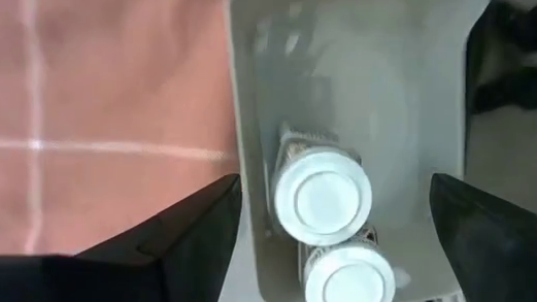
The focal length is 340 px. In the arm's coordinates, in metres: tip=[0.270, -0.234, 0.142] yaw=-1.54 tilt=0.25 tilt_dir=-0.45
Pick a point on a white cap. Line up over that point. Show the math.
White cap: at (323, 192)
Spot straight below the gripper: (317, 158)
Error right in the image: about 0.003 m
Error up in the image: about -0.015 m
Image right, in the arm's axes = (cos(yaw), sin(yaw)) = (cos(-1.54), sin(-1.54)) = (0.031, -1.000)
Image up, in the arm's axes = (-sin(yaw), cos(yaw)) = (1.000, 0.031)
Move = error right * image right + error up * image up = 0.003 * (0.031, -1.000) + (-0.015) * (1.000, 0.031) = (-0.015, -0.003) m
Target = tip + move = (0.270, -0.234) + (-0.015, -0.003) = (0.255, -0.237) m
Distance to move = sqrt((-0.015)^2 + (-0.003)^2) = 0.015 m
Lined up already (within 0.02 m)? 0.015 < 0.02, so yes
